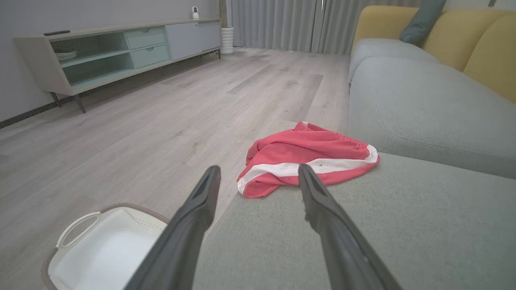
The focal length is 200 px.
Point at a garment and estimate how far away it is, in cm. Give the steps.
Pixel: (306, 157)
Endpoints: (245, 165), (367, 143)
Size in pixels = sqrt((367 - 245)**2 + (165 - 143)**2) = 124 px
Actual size ~ 22.9 cm
Distance = focal length * actual size / size in pixels = 200 * 22.9 / 124 = 36.9 cm
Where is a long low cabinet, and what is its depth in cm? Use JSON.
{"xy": [100, 52], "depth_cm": 152.1}
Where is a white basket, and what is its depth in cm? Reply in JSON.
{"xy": [105, 249], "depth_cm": 50.4}
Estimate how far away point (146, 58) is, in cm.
175.3
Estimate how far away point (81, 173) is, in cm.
87.4
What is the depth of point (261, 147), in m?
0.381
